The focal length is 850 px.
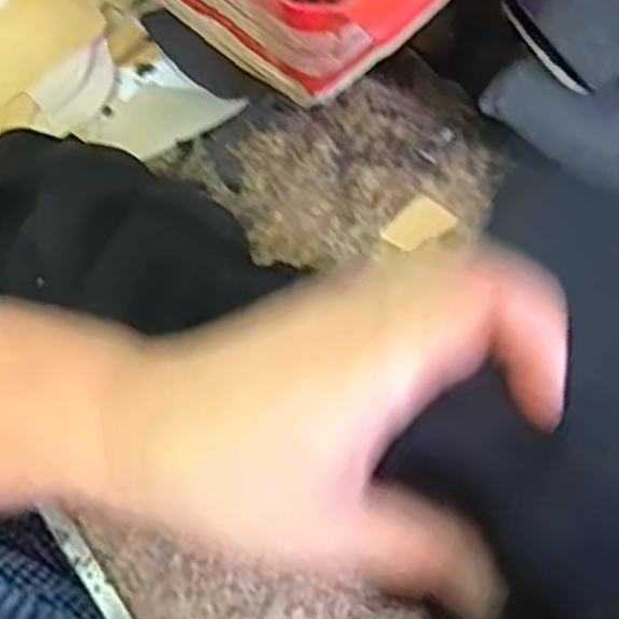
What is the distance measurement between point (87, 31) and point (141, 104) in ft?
0.18

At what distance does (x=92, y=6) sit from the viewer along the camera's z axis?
0.47 metres

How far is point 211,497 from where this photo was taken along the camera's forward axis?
227mm

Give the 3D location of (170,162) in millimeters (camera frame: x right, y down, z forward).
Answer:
(-76, -81, 449)

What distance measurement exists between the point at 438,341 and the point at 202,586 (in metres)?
0.21

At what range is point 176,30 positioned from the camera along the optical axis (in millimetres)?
488

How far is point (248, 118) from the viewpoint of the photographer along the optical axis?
1.512 ft

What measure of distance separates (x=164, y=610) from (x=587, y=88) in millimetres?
297

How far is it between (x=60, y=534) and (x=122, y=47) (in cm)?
27.3

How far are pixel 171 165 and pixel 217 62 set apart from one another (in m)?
0.08

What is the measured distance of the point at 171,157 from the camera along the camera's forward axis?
0.45 m

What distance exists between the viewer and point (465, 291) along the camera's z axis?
0.732ft

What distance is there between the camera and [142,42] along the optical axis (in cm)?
49.1

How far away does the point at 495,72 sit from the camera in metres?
0.41

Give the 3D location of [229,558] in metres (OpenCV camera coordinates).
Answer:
(-0.037, 0.103, 0.391)

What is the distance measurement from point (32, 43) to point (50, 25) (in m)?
0.02

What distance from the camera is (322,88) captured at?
358 mm

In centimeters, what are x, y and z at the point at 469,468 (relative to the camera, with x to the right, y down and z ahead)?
(4.2, 4.1, 25.3)
